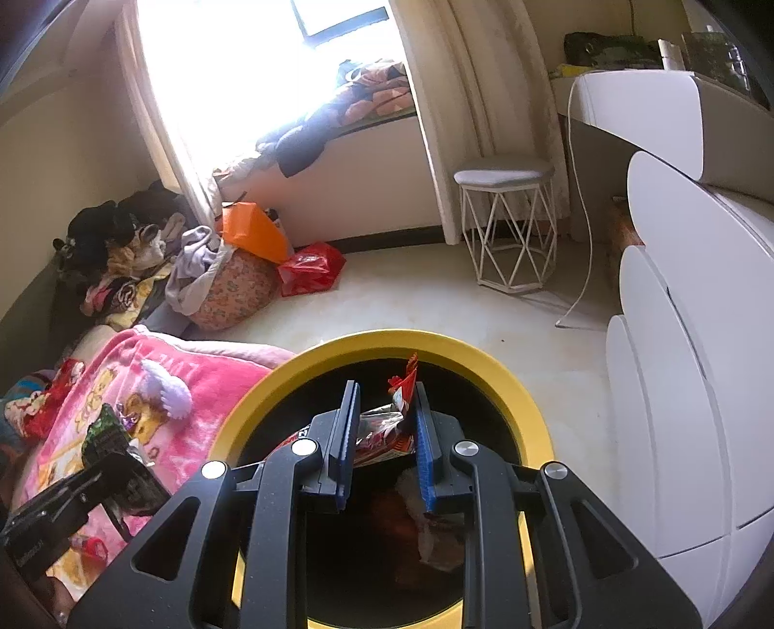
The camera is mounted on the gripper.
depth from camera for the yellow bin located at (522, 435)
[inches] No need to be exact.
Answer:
Approximately 7 inches.
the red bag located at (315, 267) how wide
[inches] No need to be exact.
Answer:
I'd estimate 14 inches.
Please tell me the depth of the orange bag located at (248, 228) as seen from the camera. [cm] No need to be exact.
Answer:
Estimated at 137 centimeters.
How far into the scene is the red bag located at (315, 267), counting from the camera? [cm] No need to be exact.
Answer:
147 centimeters, roughly.
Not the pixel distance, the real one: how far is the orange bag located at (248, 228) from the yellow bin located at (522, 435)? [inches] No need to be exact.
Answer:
About 61 inches apart.
